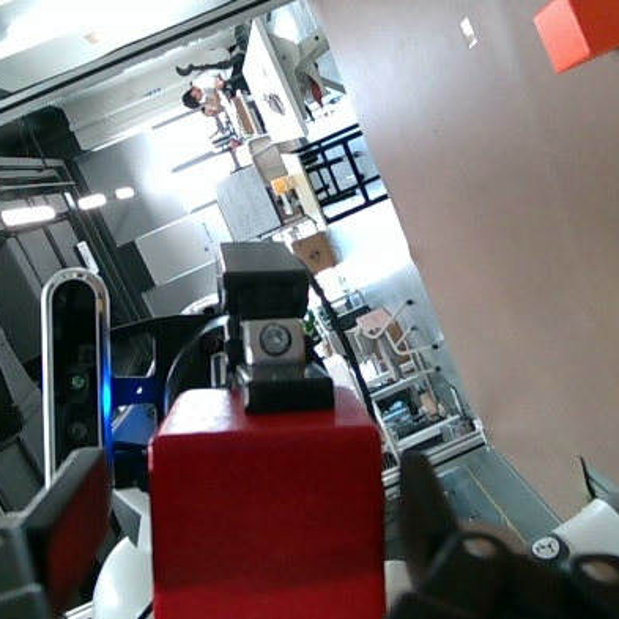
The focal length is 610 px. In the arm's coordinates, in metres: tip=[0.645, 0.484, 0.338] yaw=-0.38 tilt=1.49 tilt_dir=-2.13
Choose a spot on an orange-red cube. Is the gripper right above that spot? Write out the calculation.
Orange-red cube: pixel (591, 16)
Spot straight below the gripper: (256, 476)
Offset right in the picture ≈ -0.136 m (measured parallel to the ground, though from here the point appears right of the landing spot)
Offset up in the picture ≈ -0.241 m (measured parallel to the ground, though from here the point appears above the landing spot)
Picture right, in the arm's axes = (cos(yaw), sin(yaw)) = (cos(-0.38), sin(-0.38)) = (0.929, -0.371)
Picture up, in the arm's axes = (-sin(yaw), cos(yaw)) = (0.371, 0.929)
Move = offset right × picture right + offset up × picture up = -0.136 × (0.929, -0.371) + (-0.241) × (0.371, 0.929) = (-0.216, -0.173) m
Target = tip + move = (0.645, 0.484) + (-0.216, -0.173) = (0.429, 0.311) m
Length of the move = √((-0.216)² + (-0.173)²) = 0.277 m
Lined up (within 0.02 m)? 0.277 ≥ 0.02, so no
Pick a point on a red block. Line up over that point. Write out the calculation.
Red block: pixel (266, 506)
Spot straight below the gripper: (256, 476)
Offset right in the picture ≈ 0.008 m
Offset up in the picture ≈ 0.002 m
Picture right, in the arm's axes = (cos(yaw), sin(yaw)) = (cos(-0.38), sin(-0.38)) = (0.929, -0.371)
Picture up, in the arm's axes = (-sin(yaw), cos(yaw)) = (0.371, 0.929)
Move = offset right × picture right + offset up × picture up = 0.008 × (0.929, -0.371) + 0.002 × (0.371, 0.929) = (0.008, -0.001) m
Target = tip + move = (0.645, 0.484) + (0.008, -0.001) = (0.653, 0.483) m
Length of the move = √(0.008² + (-0.001)²) = 0.008 m
Lined up already (within 0.02 m)? 0.008 < 0.02, so yes
